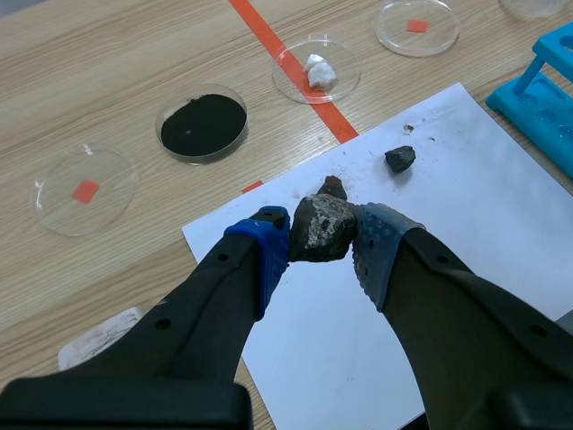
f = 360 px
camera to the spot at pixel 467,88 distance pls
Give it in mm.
Approximately 353 mm.
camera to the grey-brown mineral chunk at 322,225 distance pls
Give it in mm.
Approximately 128 mm.
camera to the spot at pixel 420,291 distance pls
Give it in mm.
Approximately 101 mm.
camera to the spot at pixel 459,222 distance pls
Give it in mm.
Approximately 290 mm.
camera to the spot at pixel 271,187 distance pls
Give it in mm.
Approximately 313 mm.
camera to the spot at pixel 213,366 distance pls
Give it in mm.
Approximately 86 mm.
